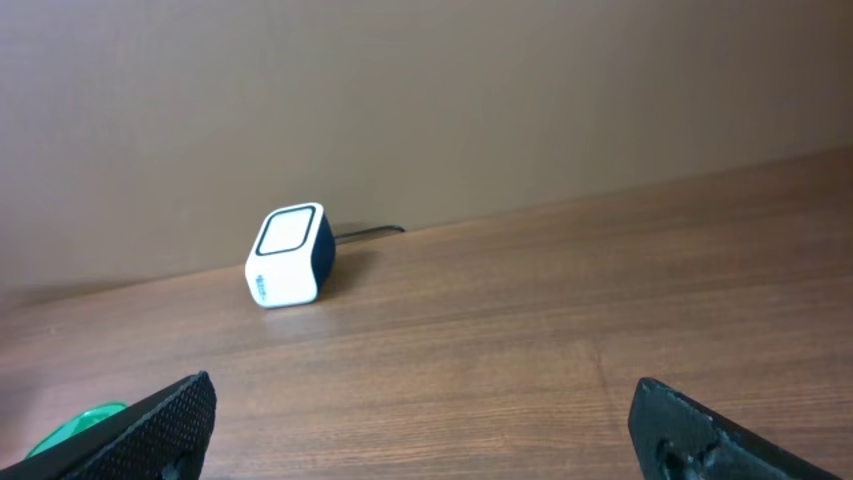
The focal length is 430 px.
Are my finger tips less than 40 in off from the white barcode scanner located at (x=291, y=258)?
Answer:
yes
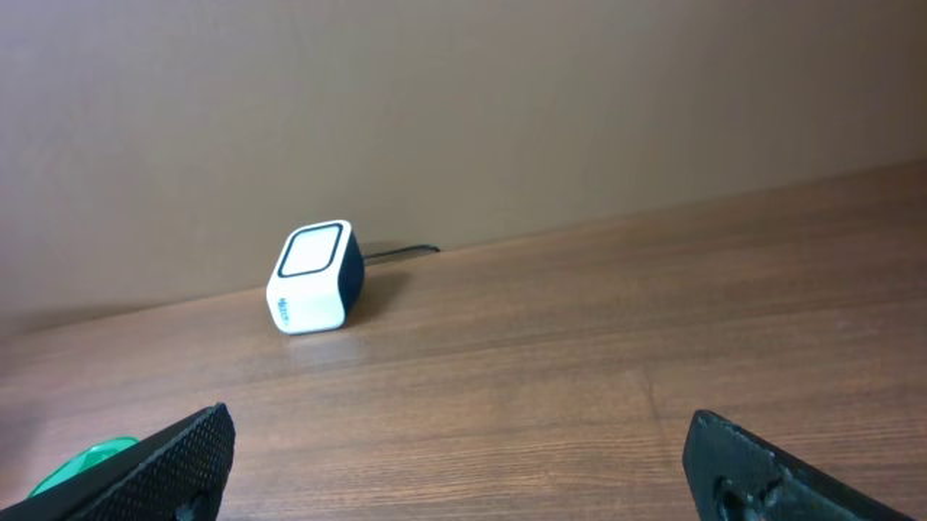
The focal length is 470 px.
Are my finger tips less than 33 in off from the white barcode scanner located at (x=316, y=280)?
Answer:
yes
